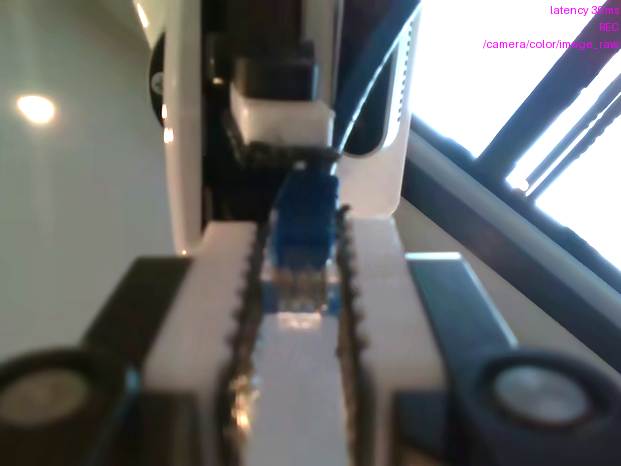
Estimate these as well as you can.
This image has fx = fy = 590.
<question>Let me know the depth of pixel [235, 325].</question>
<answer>0.09 m</answer>
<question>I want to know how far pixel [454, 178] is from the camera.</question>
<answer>1.94 m</answer>
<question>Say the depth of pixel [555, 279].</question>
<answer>1.83 m</answer>
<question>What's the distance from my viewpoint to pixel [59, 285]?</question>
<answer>1.71 m</answer>
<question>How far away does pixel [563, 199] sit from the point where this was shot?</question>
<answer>2.26 m</answer>
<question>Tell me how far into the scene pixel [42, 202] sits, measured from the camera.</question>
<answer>1.82 m</answer>
